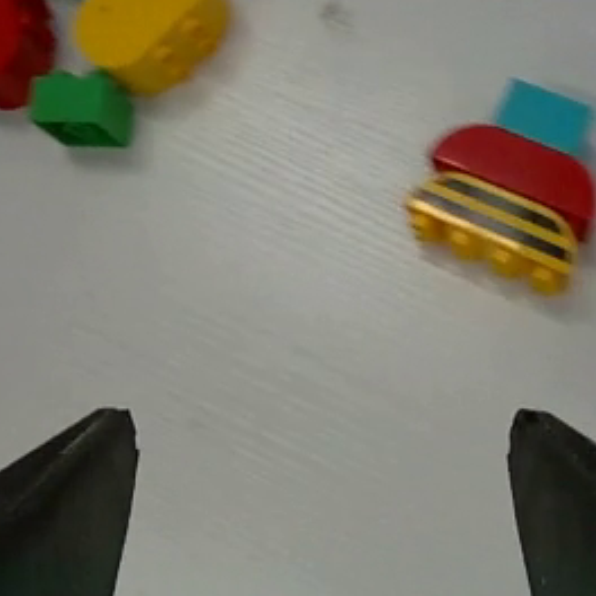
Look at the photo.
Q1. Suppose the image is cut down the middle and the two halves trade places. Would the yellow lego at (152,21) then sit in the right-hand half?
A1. Yes.

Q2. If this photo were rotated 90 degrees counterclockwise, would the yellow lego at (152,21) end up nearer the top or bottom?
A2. Bottom.

